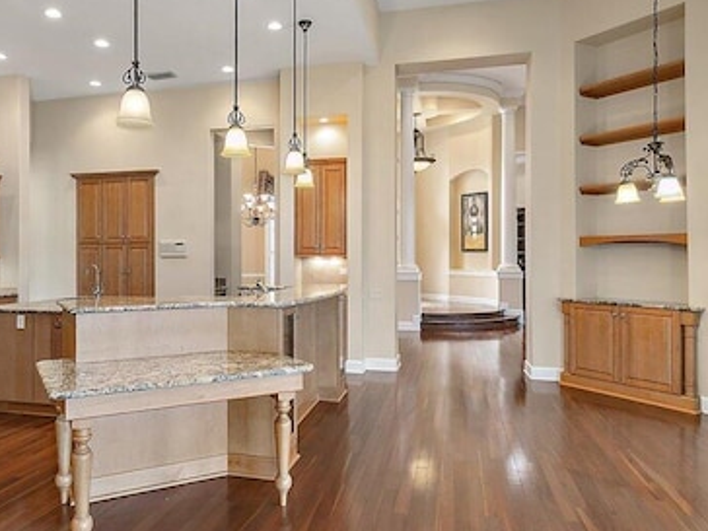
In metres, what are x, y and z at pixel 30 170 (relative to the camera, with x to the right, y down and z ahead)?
(-4.57, -1.34, 7.37)

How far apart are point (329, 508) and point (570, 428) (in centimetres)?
238

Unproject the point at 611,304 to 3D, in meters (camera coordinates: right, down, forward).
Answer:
(2.41, 0.36, 5.71)

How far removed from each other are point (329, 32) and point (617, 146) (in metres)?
3.19

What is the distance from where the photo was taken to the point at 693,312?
17.1 feet

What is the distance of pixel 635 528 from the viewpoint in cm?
300

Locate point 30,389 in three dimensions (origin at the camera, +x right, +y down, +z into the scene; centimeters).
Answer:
(-275, 106, 450)

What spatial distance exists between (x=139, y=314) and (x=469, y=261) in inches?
431

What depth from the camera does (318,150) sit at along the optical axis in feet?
24.9

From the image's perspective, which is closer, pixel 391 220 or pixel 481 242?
pixel 391 220

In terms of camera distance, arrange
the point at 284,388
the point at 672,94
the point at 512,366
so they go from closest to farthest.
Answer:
the point at 284,388 → the point at 672,94 → the point at 512,366

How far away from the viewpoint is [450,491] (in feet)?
11.0

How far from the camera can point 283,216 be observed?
692 cm

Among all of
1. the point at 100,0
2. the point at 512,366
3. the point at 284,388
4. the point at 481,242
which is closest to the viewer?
the point at 284,388

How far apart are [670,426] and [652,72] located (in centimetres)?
318

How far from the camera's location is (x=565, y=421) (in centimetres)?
483

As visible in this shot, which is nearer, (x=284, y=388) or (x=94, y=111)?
(x=284, y=388)

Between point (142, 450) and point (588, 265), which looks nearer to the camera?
point (142, 450)

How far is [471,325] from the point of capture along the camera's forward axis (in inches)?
414

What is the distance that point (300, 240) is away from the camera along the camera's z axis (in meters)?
7.46

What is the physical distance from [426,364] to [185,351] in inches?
167

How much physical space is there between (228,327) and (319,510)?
121cm

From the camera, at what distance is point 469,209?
1345 cm
